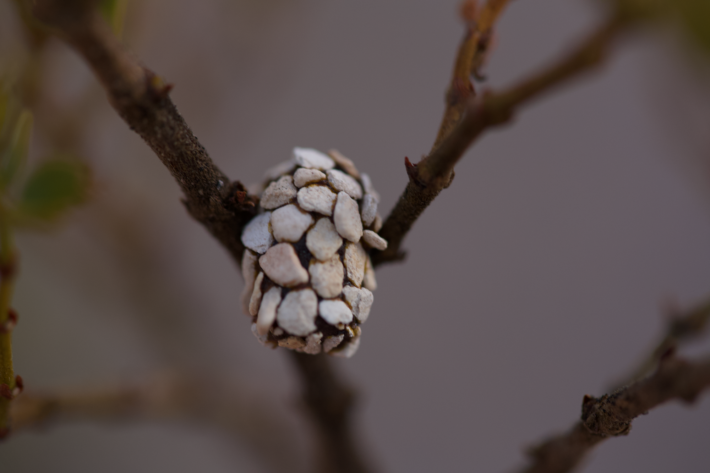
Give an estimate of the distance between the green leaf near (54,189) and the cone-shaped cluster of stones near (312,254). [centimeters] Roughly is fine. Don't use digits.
Three centimetres

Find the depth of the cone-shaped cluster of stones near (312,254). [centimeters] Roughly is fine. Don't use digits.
Six centimetres

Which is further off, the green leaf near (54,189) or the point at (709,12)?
The green leaf near (54,189)

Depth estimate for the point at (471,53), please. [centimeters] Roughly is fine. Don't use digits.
Six centimetres

